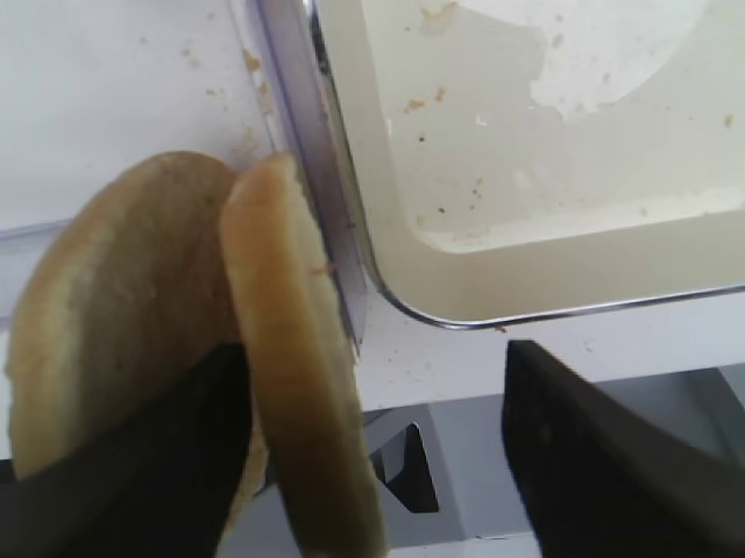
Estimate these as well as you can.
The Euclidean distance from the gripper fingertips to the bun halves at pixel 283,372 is 39 millimeters.
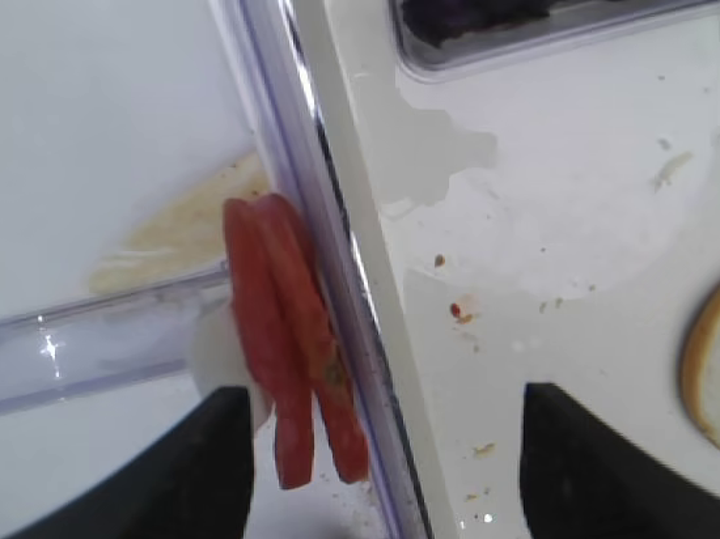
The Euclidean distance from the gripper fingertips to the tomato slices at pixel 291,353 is 70 millimeters.
